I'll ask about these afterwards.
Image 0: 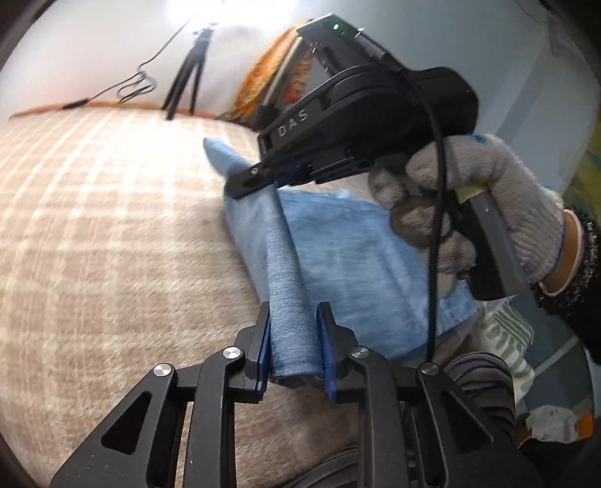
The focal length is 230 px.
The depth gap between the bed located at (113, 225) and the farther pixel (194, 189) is 0.096 meters.
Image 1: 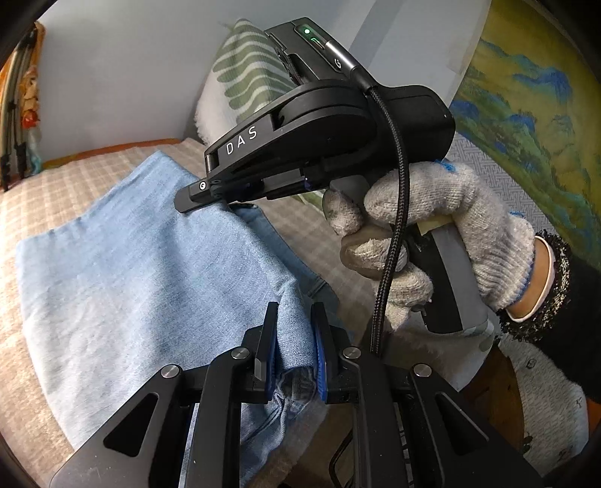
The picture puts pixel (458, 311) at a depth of 0.102 meters.
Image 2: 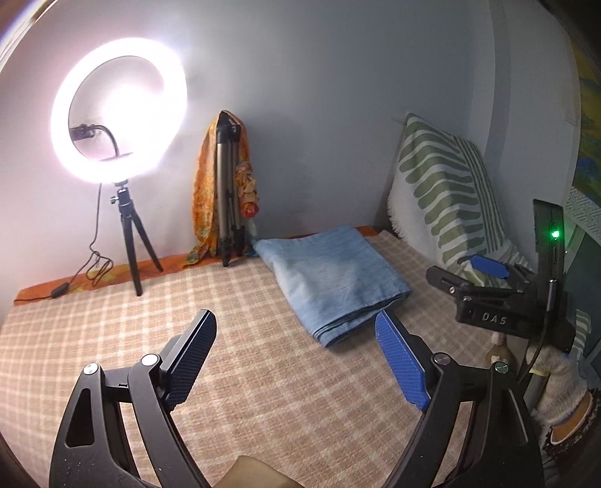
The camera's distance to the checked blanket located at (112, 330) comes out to 0.310 meters.
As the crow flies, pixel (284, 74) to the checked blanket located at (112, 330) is 0.616 meters.
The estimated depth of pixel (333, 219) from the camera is 0.667 meters.
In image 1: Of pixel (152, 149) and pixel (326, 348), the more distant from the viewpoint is pixel (152, 149).
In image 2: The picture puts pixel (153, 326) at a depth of 0.331 meters.
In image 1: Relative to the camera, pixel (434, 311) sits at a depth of 0.114 meters.
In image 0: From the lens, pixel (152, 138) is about 0.308 meters away.
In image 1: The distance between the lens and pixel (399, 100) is 0.082 meters.
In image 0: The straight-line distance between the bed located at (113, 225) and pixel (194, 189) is 0.118 meters.
